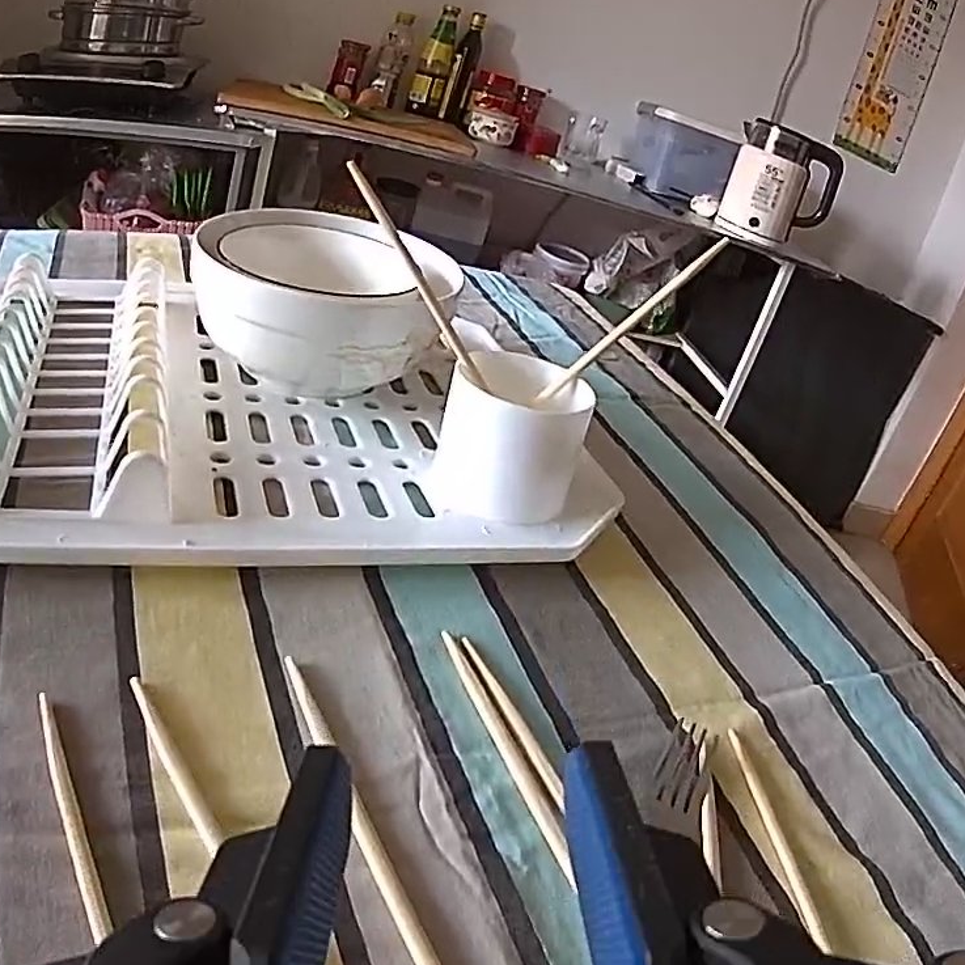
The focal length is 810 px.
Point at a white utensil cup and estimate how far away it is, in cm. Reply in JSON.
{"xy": [504, 453], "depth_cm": 35.7}
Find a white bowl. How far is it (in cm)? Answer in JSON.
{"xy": [308, 299], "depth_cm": 36.7}
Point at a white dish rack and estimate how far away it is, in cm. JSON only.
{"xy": [32, 418], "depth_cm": 35.7}
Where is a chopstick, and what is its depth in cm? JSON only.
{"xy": [68, 801], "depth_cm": 21.2}
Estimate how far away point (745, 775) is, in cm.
30.3
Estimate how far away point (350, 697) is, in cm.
28.3
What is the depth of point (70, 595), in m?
0.281
